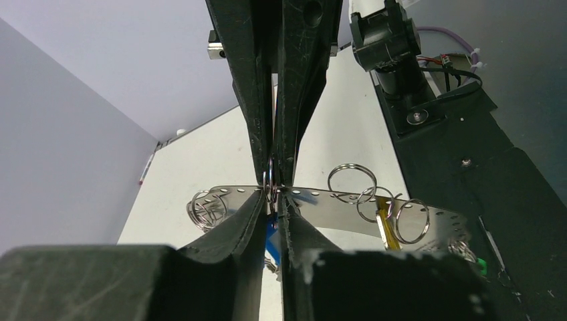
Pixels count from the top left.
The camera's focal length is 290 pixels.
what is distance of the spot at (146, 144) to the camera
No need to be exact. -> around 98 cm
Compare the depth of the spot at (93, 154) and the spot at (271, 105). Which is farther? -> the spot at (93, 154)
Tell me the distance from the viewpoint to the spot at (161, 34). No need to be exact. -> around 73 cm
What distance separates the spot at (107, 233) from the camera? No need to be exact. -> around 77 cm
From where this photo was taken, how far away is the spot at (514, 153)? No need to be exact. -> around 33 cm
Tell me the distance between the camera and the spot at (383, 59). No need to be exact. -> around 39 cm
